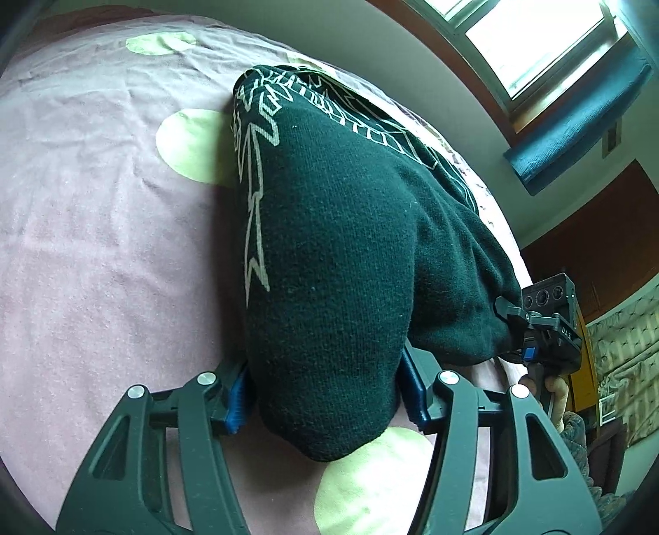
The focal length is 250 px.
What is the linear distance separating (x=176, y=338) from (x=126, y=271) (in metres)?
0.04

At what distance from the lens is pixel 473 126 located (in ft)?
2.55

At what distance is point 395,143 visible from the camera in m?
0.23

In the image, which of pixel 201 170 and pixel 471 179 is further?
pixel 471 179

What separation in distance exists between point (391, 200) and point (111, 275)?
0.13 meters

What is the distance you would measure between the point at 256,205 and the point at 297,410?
69 mm

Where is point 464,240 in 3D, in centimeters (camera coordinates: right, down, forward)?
(8.9, -1.8, 15.0)

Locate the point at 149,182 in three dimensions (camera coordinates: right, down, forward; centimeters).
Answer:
(-11.1, -5.3, 12.1)

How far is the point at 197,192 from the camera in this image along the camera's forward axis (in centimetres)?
13.8

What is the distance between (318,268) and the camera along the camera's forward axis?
0.07 metres

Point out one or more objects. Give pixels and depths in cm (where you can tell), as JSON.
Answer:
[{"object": "dark green knitted sweater", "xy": [330, 247], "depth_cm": 7.3}, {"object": "pink bedspread", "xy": [103, 247]}, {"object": "dark wooden door", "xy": [597, 231]}]

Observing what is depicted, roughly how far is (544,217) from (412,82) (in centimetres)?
178.9

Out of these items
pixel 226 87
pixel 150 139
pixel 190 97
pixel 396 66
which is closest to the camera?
pixel 150 139

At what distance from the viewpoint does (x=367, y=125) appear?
0.22 metres

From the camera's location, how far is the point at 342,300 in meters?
0.07

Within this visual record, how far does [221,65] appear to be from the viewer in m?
0.21

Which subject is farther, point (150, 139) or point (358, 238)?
point (150, 139)

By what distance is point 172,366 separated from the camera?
88mm
